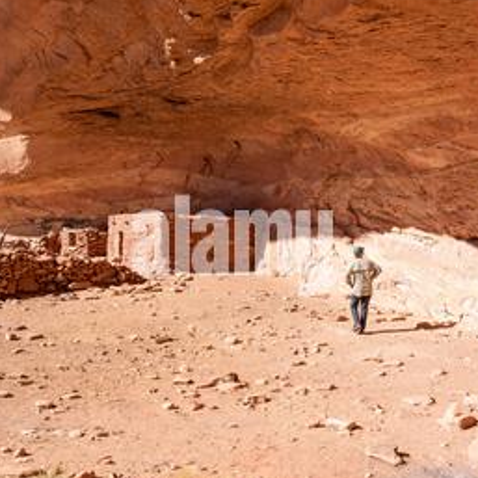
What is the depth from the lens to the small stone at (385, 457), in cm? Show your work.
Opposite edges: (366, 449), (405, 463)
True size parallel to the image plane ≈ 23.6 cm
Size in pixels = √((405 − 366)² + (463 − 449)²) = 41 px
Focal length ≈ 690 px
Depth = focal length × true size ÷ size in pixels = 690 × 23.6 ÷ 41 = 397.2 cm
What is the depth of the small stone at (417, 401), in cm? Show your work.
Opposite edges: (403, 401), (436, 401)
True size parallel to the image plane ≈ 23.5 cm
Size in pixels = 436 − 403 = 33 px
Depth = focal length × true size ÷ size in pixels = 690 × 23.5 ÷ 33 = 491.4 cm
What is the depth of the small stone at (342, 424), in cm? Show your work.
Opposite edges: (323, 421), (361, 429)
True size parallel to the image plane ≈ 25.2 cm
Size in pixels = √((361 − 323)² + (429 − 421)²) = 39 px
Depth = focal length × true size ÷ size in pixels = 690 × 25.2 ÷ 39 = 445.8 cm
